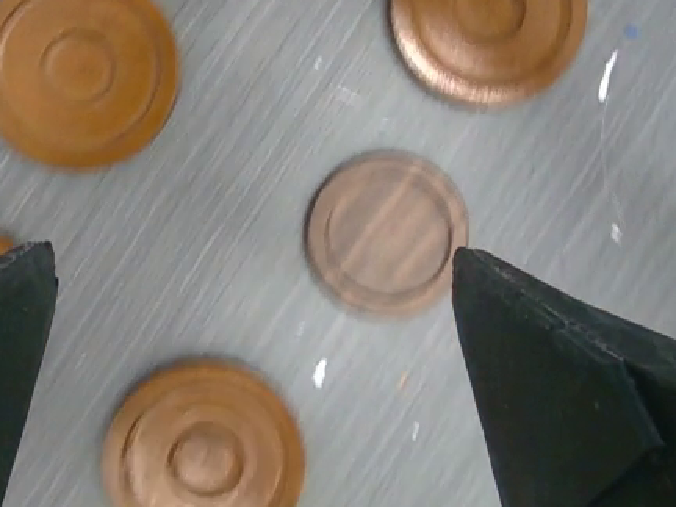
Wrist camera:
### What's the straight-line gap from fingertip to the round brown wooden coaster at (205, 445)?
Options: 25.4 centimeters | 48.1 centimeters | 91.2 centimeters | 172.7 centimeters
25.4 centimeters

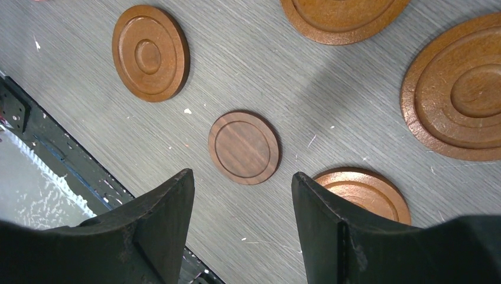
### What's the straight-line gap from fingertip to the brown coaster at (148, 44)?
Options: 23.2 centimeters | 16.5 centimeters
23.2 centimeters

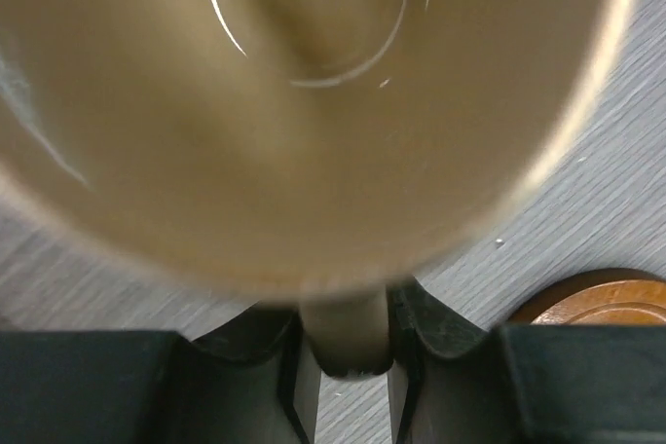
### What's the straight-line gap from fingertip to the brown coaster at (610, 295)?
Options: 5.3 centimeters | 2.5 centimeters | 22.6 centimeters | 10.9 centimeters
10.9 centimeters

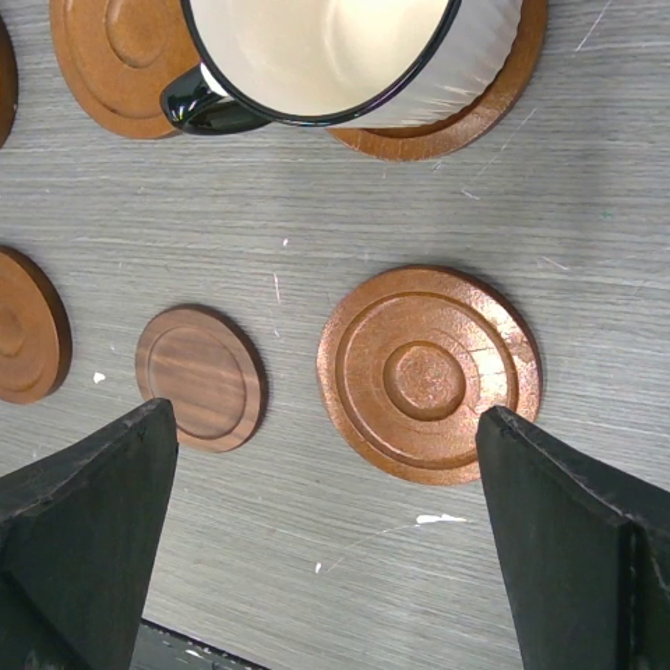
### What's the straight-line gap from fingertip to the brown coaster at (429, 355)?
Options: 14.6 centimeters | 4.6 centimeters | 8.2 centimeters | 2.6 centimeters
14.6 centimeters

